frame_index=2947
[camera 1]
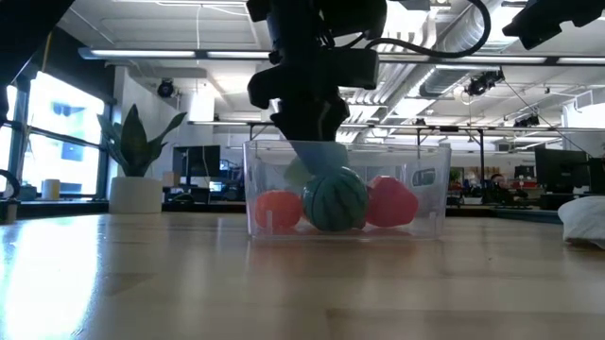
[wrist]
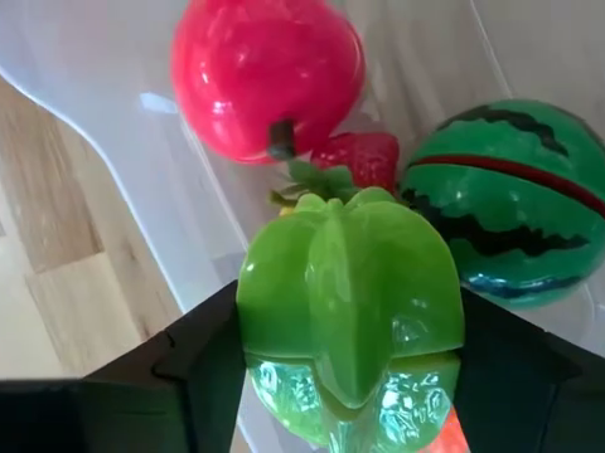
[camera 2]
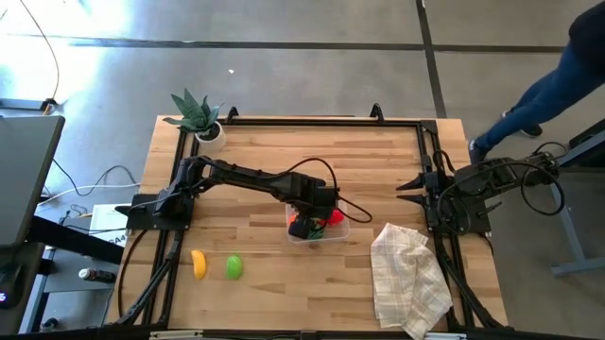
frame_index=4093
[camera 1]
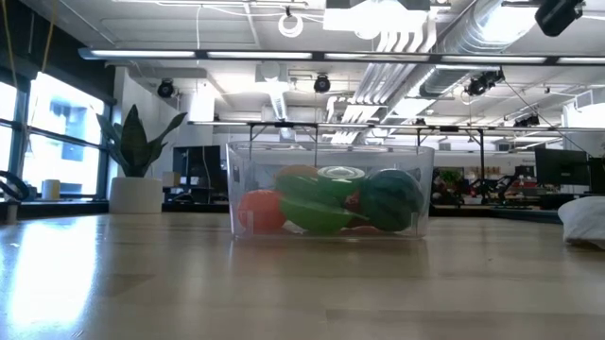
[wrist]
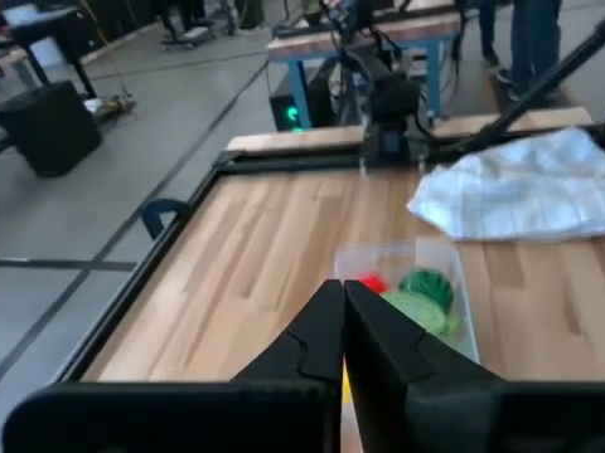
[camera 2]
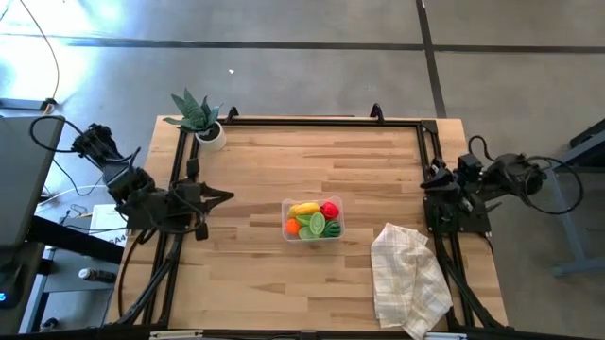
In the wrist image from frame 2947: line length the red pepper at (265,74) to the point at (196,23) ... 2.6 centimeters.
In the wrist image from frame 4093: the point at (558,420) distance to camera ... 3.6 centimeters.
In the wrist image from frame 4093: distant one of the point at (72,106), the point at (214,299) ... The point at (72,106).
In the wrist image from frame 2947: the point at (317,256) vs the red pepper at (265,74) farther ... The red pepper at (265,74).
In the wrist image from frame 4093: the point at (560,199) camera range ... 55.8 centimeters.
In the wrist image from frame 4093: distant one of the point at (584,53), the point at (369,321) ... The point at (584,53).
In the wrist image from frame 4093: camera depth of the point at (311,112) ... 197.4 centimeters.
